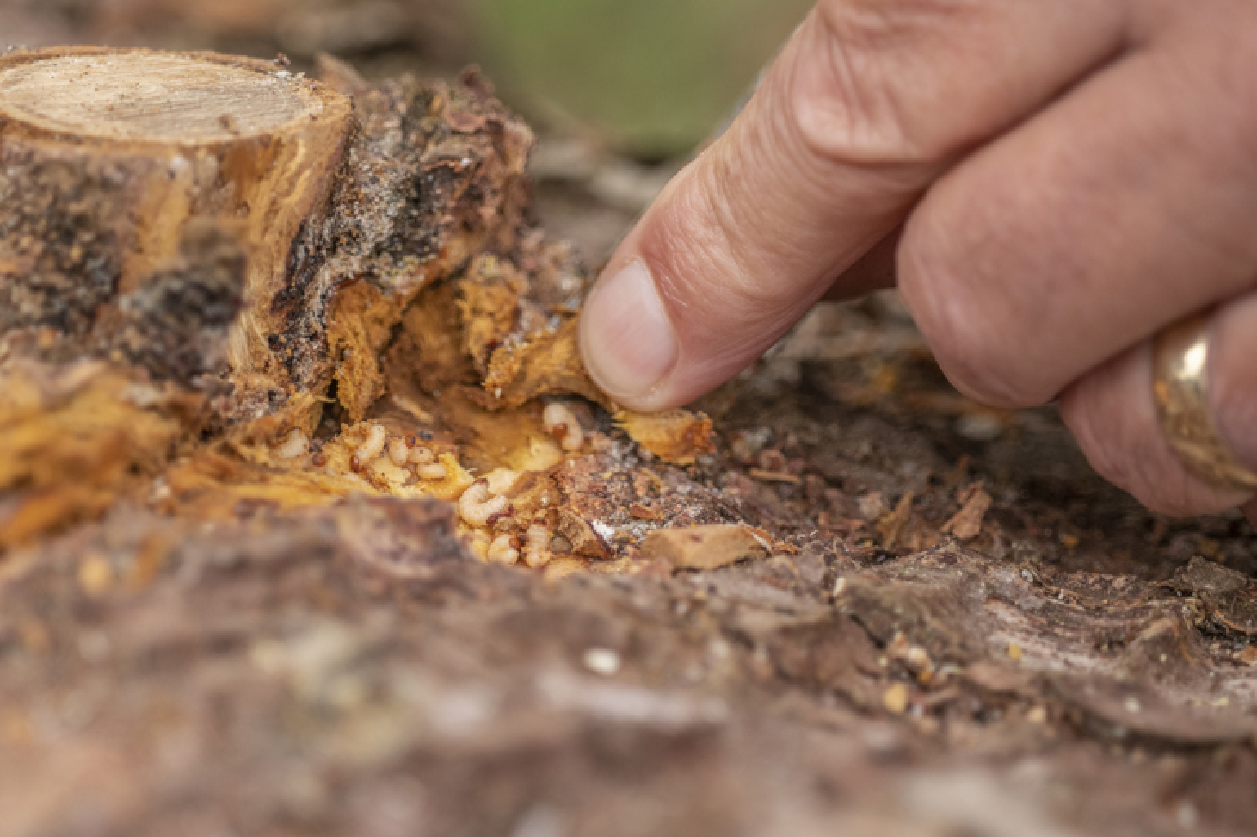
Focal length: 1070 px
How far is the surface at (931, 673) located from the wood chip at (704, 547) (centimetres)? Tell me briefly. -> 3 centimeters or so.
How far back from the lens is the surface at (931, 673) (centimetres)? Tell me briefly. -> It's 11 centimeters away.
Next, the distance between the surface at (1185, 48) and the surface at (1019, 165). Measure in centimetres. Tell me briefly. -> Best guess: 2 centimeters.
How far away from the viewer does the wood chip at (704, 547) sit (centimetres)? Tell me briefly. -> Roughly 12 centimeters from the viewpoint.
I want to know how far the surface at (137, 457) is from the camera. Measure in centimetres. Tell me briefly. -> Its depth is about 11 centimeters.
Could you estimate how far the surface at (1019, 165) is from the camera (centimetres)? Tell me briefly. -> The surface at (1019, 165) sits about 12 centimeters away.
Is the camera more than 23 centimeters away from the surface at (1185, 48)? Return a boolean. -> False
